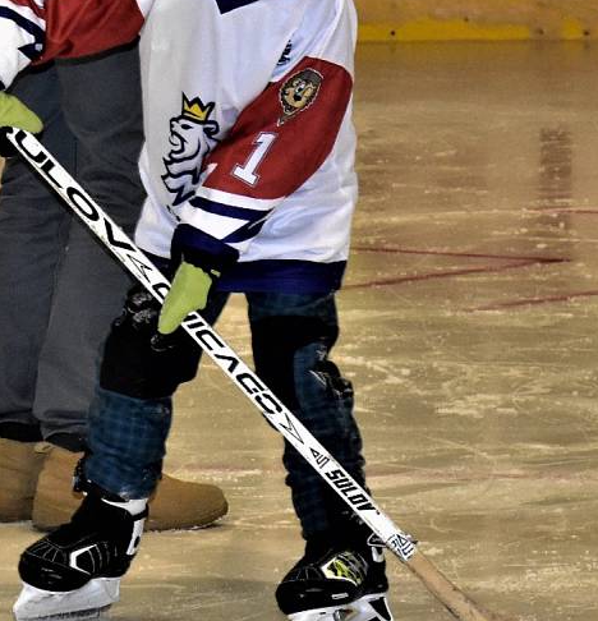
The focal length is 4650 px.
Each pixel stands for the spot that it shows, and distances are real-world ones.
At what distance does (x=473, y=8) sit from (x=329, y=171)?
19026 millimetres

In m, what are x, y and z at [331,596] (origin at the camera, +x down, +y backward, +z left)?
(0.35, -5.73, -0.04)

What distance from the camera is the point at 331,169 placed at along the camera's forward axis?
5.99m

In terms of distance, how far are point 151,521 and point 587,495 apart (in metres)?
0.75

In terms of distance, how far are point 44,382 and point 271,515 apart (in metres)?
0.40

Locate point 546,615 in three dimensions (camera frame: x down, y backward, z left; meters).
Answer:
(0.39, -5.98, -0.32)

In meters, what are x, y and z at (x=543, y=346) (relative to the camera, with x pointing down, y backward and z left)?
(0.07, -9.37, -0.49)

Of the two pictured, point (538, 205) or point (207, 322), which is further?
point (538, 205)

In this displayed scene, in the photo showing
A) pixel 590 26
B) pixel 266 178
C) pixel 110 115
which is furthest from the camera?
pixel 590 26

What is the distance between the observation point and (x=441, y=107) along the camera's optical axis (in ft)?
60.8

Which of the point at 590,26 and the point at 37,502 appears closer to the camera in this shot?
the point at 37,502

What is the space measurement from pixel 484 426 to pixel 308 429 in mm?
2080

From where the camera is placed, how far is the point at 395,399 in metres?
8.46

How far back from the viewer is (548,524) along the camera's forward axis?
22.4 feet

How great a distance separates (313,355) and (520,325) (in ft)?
12.7

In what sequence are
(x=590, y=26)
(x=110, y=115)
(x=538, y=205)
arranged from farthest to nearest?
(x=590, y=26) → (x=538, y=205) → (x=110, y=115)

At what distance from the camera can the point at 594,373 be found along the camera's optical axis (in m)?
8.88

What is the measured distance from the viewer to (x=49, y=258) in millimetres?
7112

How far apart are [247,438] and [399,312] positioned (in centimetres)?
234

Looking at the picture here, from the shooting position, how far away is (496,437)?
787 cm

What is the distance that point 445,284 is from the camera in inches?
426

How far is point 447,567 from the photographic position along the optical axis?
6382 mm

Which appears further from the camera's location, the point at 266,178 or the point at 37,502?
the point at 37,502
